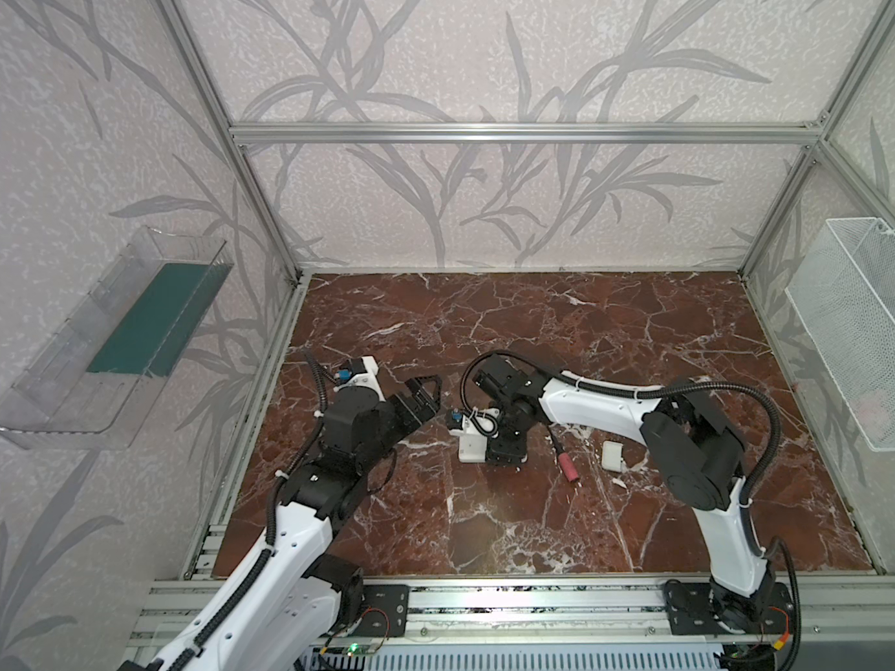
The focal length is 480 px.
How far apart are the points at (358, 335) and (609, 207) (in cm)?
67.4
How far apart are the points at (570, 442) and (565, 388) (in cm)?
32.3
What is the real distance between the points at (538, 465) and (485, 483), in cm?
10.8
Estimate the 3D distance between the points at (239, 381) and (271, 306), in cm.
22.7
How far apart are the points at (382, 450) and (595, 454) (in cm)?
44.8
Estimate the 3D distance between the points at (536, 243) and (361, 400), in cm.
73.8
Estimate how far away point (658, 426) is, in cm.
52.6
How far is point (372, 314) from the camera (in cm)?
116.3
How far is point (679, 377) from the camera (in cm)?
57.1
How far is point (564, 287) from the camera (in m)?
1.221
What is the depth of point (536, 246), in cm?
124.0
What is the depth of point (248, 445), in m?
0.968
